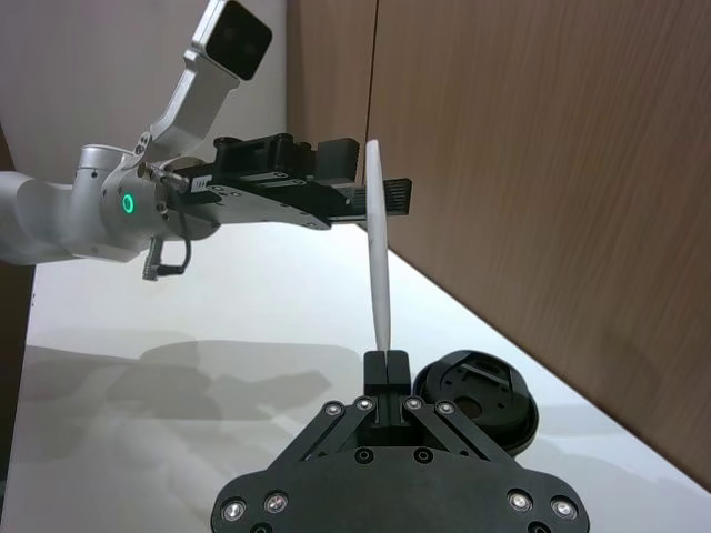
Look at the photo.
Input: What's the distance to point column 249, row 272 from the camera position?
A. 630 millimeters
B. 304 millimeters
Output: A.
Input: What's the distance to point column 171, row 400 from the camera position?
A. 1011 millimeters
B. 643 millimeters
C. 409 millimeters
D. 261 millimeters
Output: C.
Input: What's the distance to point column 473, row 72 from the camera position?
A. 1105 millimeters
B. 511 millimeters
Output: B.
